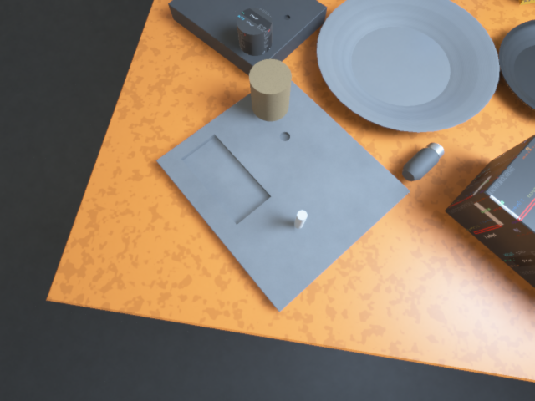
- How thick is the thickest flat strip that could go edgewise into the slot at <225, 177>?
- 4.6 centimetres
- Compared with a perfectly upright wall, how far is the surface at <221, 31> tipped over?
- 90°
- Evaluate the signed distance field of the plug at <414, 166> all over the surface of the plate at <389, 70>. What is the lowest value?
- 1.2 centimetres
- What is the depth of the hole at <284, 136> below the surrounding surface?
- 0.5 centimetres
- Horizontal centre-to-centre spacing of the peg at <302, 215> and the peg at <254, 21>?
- 22.1 centimetres
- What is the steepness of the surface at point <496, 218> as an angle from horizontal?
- 90°
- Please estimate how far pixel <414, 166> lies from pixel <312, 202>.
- 11.0 centimetres
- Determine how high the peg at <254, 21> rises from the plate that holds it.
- 2.9 centimetres
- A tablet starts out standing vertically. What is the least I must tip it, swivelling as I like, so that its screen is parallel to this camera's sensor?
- 72°
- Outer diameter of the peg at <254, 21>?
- 3.9 centimetres
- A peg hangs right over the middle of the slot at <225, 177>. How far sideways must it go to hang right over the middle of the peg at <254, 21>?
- 16.8 centimetres
